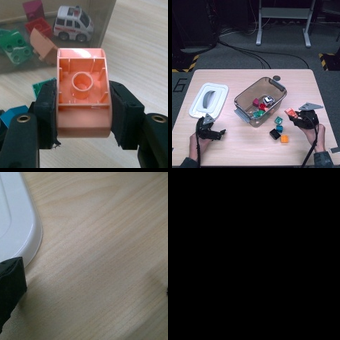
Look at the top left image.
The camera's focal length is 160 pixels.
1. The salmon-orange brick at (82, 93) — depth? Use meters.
0.095
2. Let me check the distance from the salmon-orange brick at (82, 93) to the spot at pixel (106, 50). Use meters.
0.171
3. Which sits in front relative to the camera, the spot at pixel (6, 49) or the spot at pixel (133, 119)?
spot at pixel (133, 119)
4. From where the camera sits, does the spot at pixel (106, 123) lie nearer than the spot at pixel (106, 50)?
yes
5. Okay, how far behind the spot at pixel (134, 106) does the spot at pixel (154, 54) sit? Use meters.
0.176
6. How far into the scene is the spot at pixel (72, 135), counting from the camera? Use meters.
0.091
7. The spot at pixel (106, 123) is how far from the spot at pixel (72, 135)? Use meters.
0.021
